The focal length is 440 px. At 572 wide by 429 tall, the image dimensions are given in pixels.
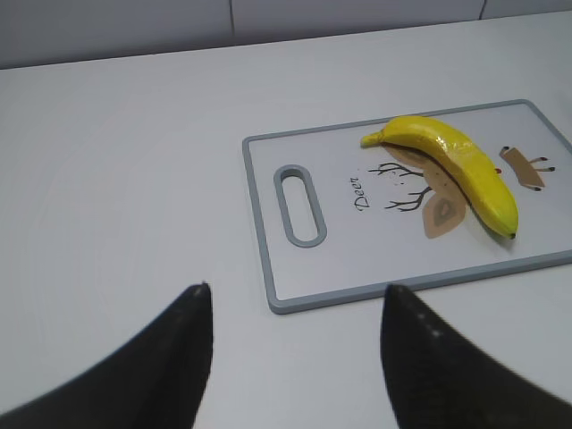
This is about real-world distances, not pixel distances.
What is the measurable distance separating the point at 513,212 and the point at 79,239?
41.7cm

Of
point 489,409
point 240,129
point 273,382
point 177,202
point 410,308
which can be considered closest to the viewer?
point 489,409

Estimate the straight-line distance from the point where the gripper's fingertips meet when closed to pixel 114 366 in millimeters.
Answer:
53

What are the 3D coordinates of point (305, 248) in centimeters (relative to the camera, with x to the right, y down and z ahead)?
(1.6, 4.4, 41.8)

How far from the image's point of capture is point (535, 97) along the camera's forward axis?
1.834 feet

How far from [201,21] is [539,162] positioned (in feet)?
1.646

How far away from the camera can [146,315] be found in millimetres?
384

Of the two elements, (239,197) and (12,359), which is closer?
(12,359)

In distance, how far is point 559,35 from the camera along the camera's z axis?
0.655 meters

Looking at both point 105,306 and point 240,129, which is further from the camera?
point 240,129

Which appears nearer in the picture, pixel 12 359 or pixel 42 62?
pixel 12 359

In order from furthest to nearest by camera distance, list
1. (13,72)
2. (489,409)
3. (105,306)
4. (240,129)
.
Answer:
(13,72) > (240,129) > (105,306) > (489,409)

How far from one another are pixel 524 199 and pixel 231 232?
0.298 m

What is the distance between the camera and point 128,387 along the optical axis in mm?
71

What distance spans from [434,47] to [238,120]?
318 millimetres

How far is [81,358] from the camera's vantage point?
14.22 inches

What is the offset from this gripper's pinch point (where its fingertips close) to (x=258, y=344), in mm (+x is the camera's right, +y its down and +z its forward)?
(-27, 85, 242)

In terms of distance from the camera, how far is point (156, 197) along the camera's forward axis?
47.5cm

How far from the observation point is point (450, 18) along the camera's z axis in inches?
28.10

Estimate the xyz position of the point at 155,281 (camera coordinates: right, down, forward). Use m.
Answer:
(-0.122, 0.074, 0.406)

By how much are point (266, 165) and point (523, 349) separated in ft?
0.986

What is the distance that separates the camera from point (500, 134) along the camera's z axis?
51.4cm

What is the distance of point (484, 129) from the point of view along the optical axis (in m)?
0.521

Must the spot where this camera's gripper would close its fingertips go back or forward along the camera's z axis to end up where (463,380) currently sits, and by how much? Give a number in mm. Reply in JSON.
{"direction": "back", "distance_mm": 46}

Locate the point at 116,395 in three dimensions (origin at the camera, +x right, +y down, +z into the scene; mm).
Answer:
(-27, 30, 68)

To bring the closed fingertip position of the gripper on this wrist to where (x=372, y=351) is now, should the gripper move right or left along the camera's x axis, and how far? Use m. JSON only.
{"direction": "right", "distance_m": 0.065}

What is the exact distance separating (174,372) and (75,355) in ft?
1.080
